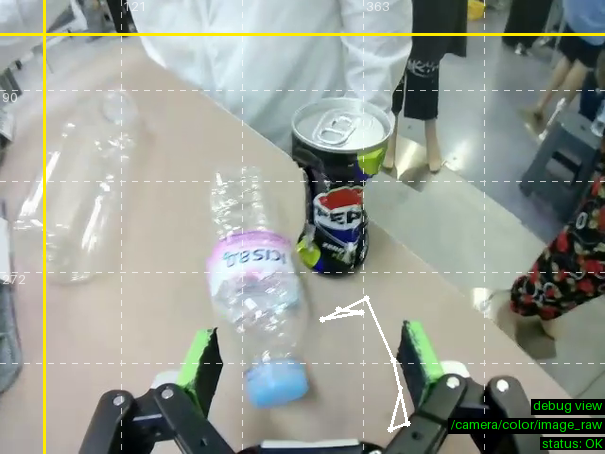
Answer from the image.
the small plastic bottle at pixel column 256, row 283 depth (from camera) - 185mm
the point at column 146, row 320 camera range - 226mm
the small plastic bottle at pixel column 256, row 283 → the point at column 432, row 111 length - 1394mm
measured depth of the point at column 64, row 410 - 182mm
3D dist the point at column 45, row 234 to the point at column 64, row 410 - 192mm
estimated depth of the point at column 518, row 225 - 1284mm
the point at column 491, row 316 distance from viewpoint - 1064mm
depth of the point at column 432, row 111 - 1325mm
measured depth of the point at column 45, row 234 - 287mm
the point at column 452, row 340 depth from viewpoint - 204mm
